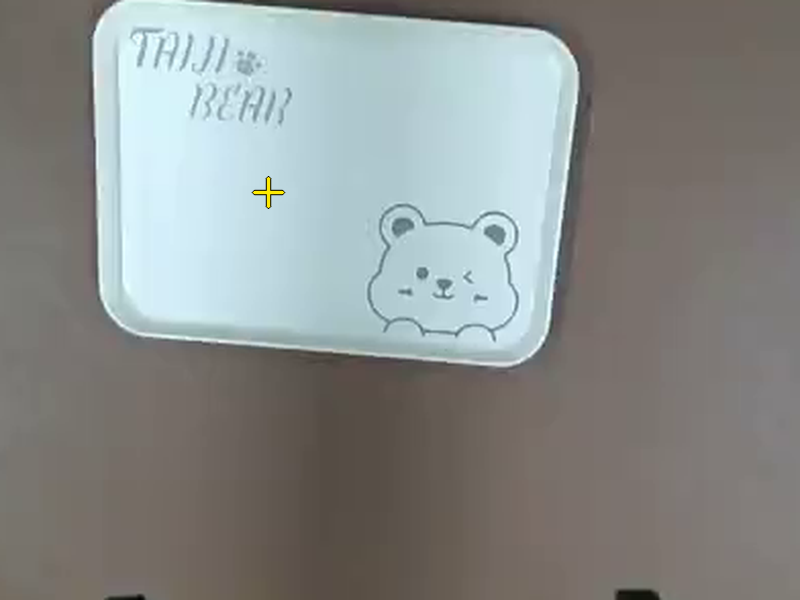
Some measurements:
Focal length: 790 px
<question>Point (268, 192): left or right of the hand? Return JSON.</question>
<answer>{"result": "left"}</answer>
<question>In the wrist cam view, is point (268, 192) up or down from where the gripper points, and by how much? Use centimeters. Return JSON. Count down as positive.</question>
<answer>{"down_cm": -9.6}</answer>
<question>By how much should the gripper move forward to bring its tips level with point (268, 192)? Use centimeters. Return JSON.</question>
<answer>{"result_cm": 38.7}</answer>
